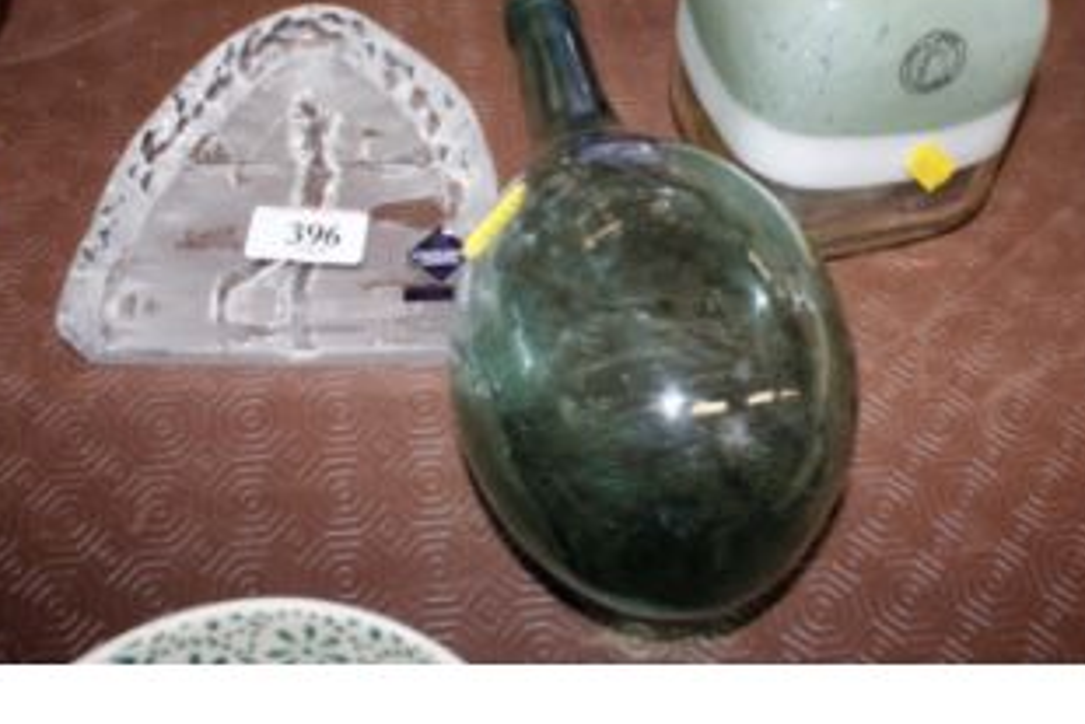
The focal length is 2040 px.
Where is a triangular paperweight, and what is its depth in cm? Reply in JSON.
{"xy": [285, 208], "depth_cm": 72.7}
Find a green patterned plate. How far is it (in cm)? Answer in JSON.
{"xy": [271, 638], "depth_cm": 60.7}
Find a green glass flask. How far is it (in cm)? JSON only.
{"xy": [649, 355], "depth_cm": 59.0}
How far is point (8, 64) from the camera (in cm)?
78.7
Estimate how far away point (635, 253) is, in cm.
60.7
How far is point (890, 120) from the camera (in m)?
0.686
